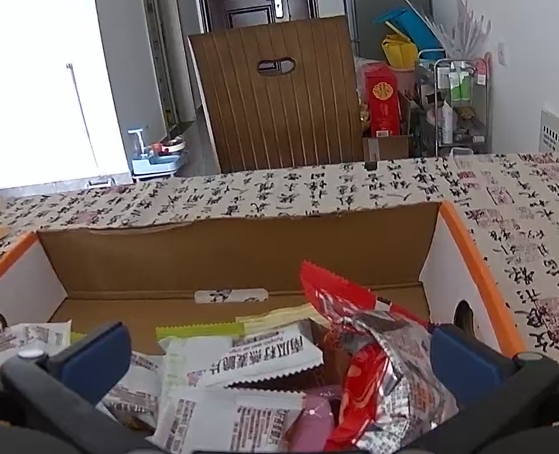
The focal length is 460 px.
is the spot at (128, 25) closer than 70 inches to the camera

Nope

Along the optical axis, what's the offset from the spot at (248, 377) to the spot at (397, 44)? [inches] A rough figure will do. Reply in plain English.

The spot at (397, 44) is 86 inches farther back.

Which is the far one, the spot at (307, 179) or the spot at (548, 411)? Reply in plain English.

Farther: the spot at (307, 179)

which one closer to camera, the spot at (532, 264) or the spot at (157, 48)? Reply in plain English.

The spot at (532, 264) is closer to the camera.

